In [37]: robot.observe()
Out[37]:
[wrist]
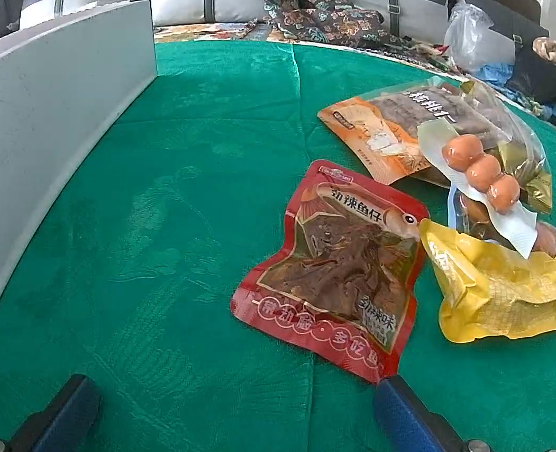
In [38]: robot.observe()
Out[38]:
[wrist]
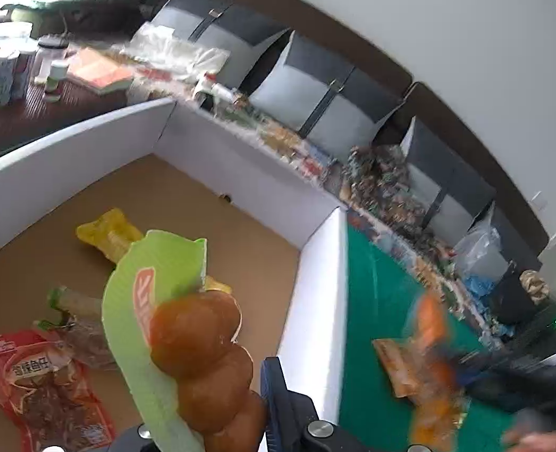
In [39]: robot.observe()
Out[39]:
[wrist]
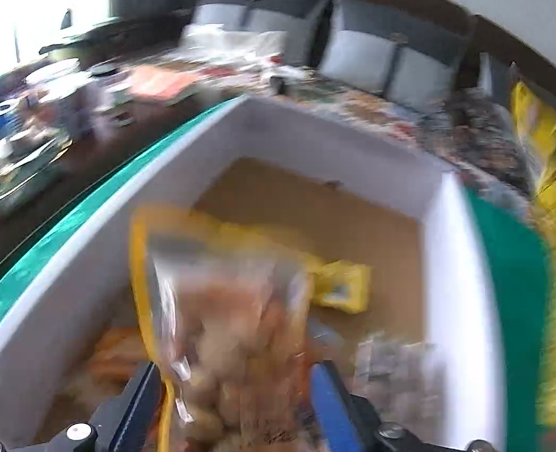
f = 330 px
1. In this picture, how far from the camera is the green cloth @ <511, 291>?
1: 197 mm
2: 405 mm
2
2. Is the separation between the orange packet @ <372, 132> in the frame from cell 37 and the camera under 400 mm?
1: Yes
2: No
1
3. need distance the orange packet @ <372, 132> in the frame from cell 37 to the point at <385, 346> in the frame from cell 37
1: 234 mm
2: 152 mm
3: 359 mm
2
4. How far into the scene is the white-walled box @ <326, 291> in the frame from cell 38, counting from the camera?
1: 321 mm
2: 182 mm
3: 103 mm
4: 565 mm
1
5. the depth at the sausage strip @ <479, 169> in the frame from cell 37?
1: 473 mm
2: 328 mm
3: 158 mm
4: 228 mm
3
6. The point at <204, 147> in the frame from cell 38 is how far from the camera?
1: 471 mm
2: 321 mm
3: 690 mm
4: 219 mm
1
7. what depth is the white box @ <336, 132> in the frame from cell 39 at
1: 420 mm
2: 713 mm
1
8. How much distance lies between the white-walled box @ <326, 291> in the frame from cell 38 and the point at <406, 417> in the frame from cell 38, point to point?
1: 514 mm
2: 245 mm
2
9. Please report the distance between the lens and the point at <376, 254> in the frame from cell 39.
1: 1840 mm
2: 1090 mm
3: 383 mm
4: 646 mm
3
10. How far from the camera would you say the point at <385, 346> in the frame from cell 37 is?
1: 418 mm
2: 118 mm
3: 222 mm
2
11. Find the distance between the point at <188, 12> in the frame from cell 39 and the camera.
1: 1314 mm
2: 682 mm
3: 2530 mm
1
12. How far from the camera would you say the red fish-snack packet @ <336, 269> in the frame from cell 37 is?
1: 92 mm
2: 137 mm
2
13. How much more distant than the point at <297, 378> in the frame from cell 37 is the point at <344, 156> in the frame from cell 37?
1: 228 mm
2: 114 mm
2
